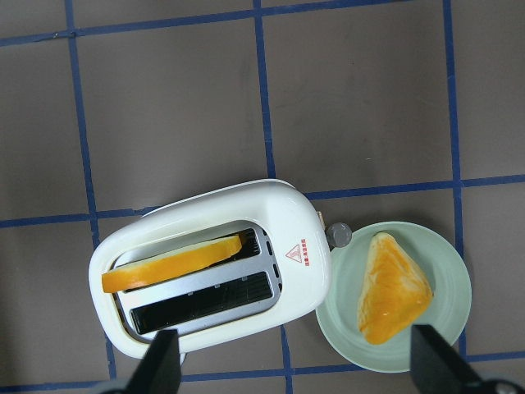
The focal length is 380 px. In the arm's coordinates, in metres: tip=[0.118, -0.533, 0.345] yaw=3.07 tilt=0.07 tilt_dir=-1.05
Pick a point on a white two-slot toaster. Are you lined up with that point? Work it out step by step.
White two-slot toaster: pixel (271, 205)
Spot straight below the gripper: (286, 255)
Gap right in the picture ≈ -0.013 m
Gap up in the picture ≈ 0.045 m
Picture right, in the arm's axes = (cos(yaw), sin(yaw)) = (cos(3.07), sin(3.07)) = (-0.997, 0.072)
Picture up, in the arm's axes = (-sin(yaw), cos(yaw)) = (-0.072, -0.997)
Move = gap right · picture right + gap up · picture up = -0.013 · (-0.997, 0.072) + 0.045 · (-0.072, -0.997) = (0.010, -0.046) m
Goal = tip + move = (0.118, -0.533) + (0.010, -0.046) = (0.128, -0.579) m
Distance to move = √(0.010² + (-0.046)²) = 0.047 m
Lined up (within 0.02 m)? 0.047 ≥ 0.02, so no
